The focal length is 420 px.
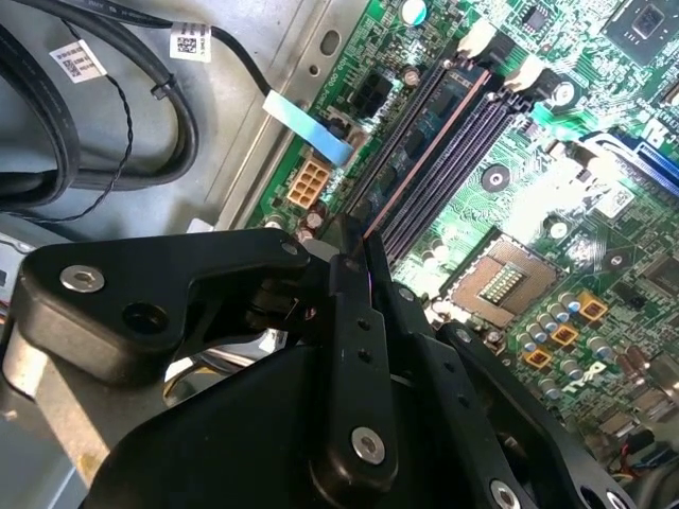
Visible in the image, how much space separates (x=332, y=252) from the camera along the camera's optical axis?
13.3 centimetres

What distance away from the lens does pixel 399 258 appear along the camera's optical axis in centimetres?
18.8

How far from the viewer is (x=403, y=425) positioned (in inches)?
3.09

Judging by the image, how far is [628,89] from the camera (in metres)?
0.16

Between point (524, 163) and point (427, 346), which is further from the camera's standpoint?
point (524, 163)

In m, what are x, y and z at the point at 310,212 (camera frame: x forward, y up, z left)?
(0.170, 0.017, 0.011)

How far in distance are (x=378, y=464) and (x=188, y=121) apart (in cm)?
15.5

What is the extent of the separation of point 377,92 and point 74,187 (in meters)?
0.13

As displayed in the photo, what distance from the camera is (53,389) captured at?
2.55 inches

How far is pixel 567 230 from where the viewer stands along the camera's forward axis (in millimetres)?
187

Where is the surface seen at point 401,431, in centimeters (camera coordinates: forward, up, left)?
(7.7, -3.3, -1.2)

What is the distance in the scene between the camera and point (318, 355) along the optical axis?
0.09 meters

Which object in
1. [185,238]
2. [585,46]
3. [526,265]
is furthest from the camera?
[526,265]

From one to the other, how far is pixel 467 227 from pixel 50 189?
0.17 m

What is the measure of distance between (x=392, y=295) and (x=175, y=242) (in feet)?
0.20

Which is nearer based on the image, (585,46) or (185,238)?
(185,238)

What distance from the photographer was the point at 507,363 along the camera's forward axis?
22.5cm

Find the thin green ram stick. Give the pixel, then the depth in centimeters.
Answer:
(424,159), 16.5 centimeters
